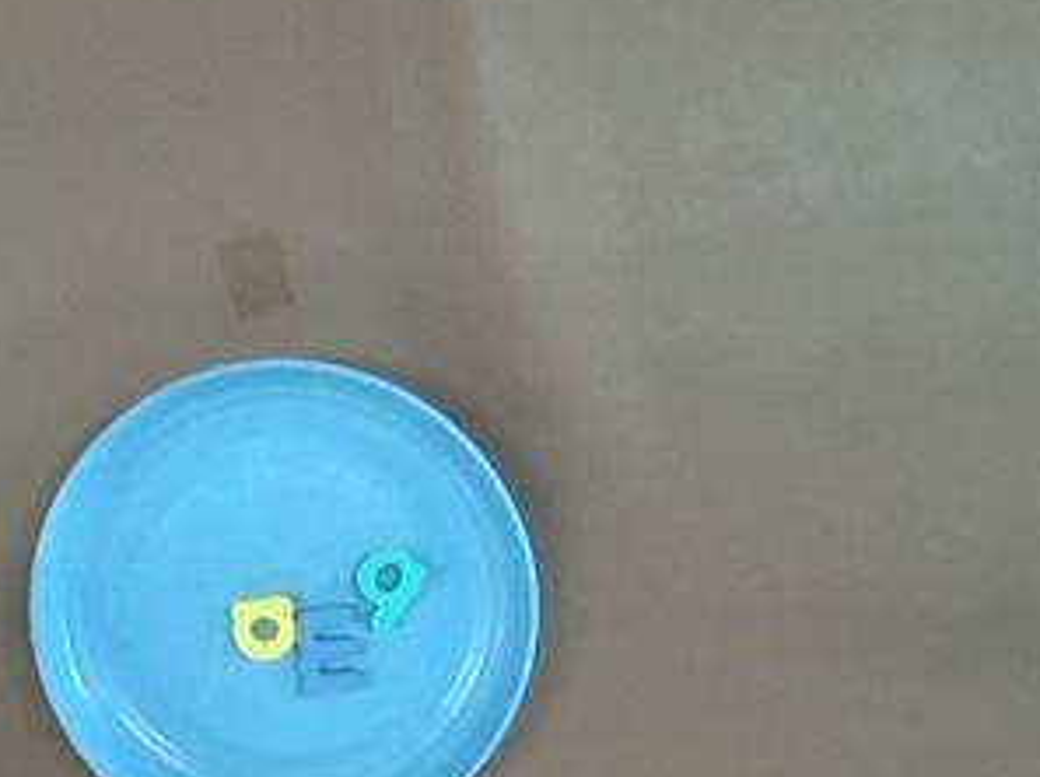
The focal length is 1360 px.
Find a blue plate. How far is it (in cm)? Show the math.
Location: (292, 722)
Endpoints: (33, 609), (537, 609)
Apparent span = 537 - 33 = 504 px
True span ≈ 19.7 cm
Distance = focal length × true span / apparent span = 1360 × 19.7 / 504 = 53.2 cm
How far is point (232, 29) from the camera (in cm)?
51.4
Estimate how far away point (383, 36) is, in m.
0.515
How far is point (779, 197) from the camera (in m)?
0.528
